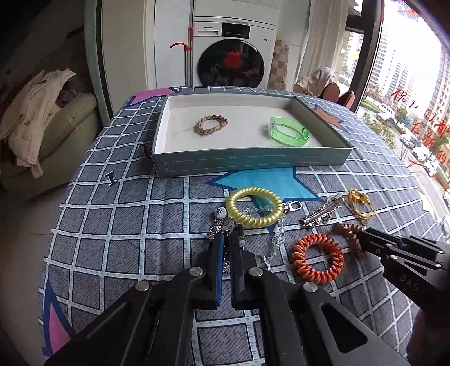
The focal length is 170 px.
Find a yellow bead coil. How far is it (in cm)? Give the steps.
Location: (256, 223)
Opposite edges: (227, 197), (282, 216)
Size in pixels = sqrt((282 - 227)^2 + (216 - 197)^2) = 58 px
Actual size ≈ 5.6 cm
Distance = focal length * actual size / size in pixels = 170 * 5.6 / 58 = 16.4 cm
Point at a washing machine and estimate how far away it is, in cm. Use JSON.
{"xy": [232, 51], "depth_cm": 90.8}
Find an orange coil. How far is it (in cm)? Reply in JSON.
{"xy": [321, 277], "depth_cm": 12.1}
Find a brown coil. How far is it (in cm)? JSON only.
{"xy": [347, 230], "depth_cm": 15.1}
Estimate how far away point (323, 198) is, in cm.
19.2
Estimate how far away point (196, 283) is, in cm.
7.2
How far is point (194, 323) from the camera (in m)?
0.10
